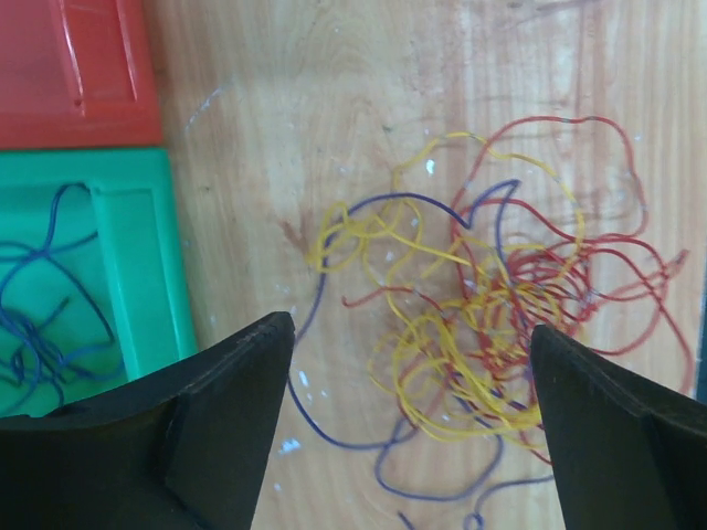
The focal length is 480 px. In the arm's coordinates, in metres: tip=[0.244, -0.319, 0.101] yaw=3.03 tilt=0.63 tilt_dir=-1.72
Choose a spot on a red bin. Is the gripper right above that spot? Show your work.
Red bin: at (44, 74)
Where the gripper would land: (408, 264)
Gap right in the picture: about -0.154 m
Gap up in the picture: about 0.082 m
Picture right, in the arm's axes = (cos(yaw), sin(yaw)) = (cos(3.03), sin(3.03)) = (-0.994, 0.111)
Picture up, in the arm's axes = (-sin(yaw), cos(yaw)) = (-0.111, -0.994)
Move = gap right * picture right + gap up * picture up = -0.154 * (-0.994, 0.111) + 0.082 * (-0.111, -0.994) = (0.144, -0.099) m
New position = tip + move = (0.244, -0.319) + (0.144, -0.099) = (0.388, -0.418) m
Length of the move = sqrt(0.144^2 + (-0.099)^2) = 0.175 m
Lined up (within 0.02 m)? 0.175 >= 0.02, so no
